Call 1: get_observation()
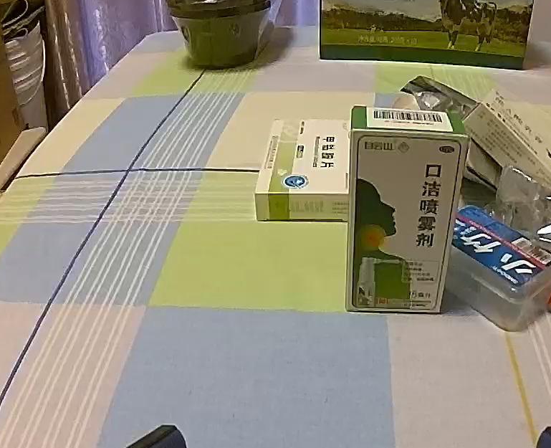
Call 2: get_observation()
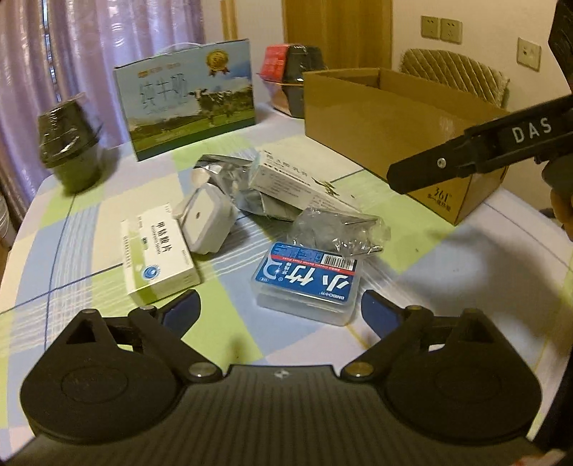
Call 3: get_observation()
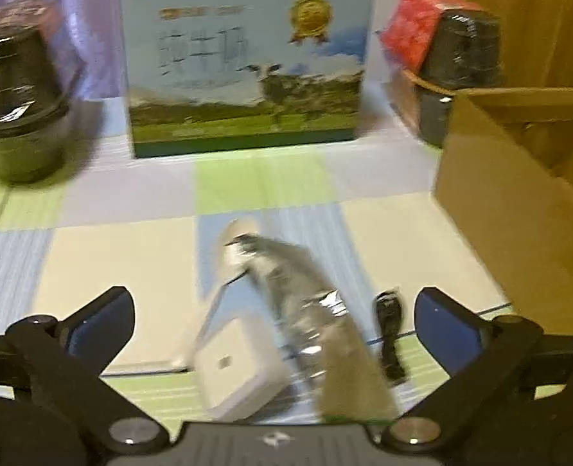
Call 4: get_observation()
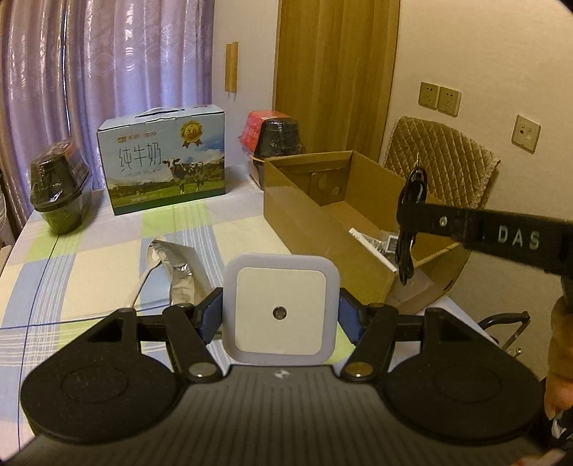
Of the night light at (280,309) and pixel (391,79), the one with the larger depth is pixel (391,79).
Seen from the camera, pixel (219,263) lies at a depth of 434 mm.
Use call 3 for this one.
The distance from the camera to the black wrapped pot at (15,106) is 402 mm.
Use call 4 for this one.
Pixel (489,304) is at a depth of 711 mm.
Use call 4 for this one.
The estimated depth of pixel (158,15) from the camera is 936 mm.
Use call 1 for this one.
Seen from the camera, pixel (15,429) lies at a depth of 236 mm.
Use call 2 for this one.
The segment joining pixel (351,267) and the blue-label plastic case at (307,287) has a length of 39 mm.
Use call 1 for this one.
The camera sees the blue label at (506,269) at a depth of 280 mm.
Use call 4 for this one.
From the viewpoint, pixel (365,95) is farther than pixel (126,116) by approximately 371 mm.
